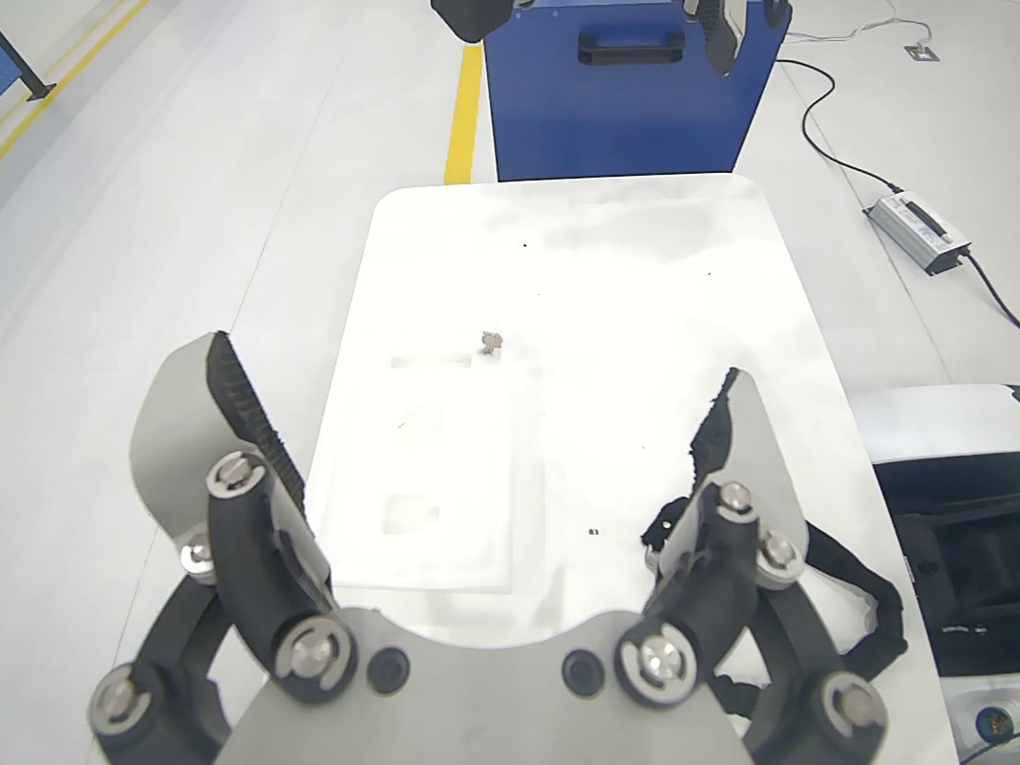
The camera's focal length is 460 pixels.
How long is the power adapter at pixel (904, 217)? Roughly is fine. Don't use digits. One foot
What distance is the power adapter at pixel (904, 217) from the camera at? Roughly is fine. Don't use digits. Four feet
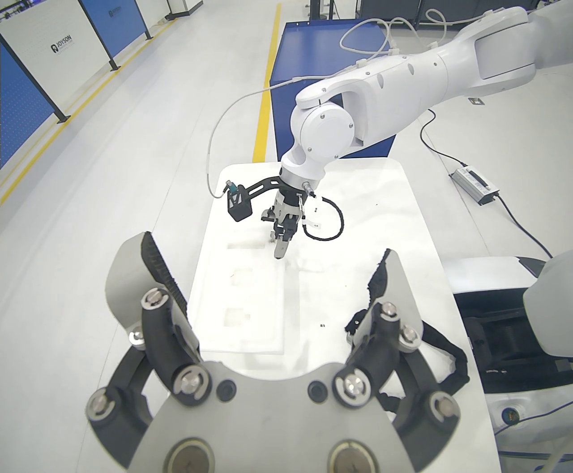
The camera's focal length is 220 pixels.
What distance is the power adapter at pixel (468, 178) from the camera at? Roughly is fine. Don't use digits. Four feet
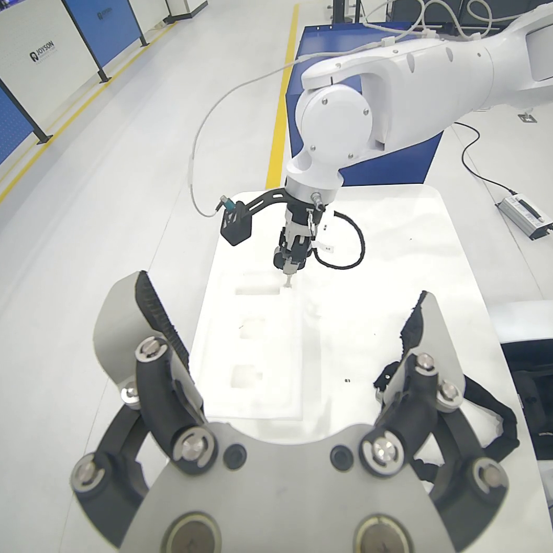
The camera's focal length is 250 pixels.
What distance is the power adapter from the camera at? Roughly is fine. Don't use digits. Four feet
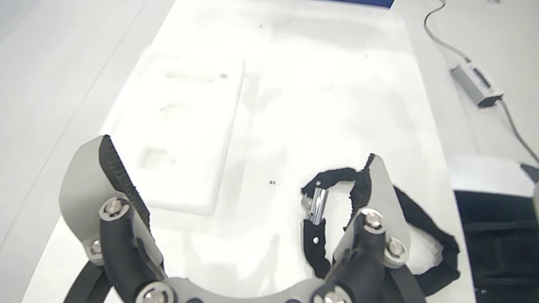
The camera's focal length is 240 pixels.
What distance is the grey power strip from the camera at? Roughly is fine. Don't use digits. Four feet
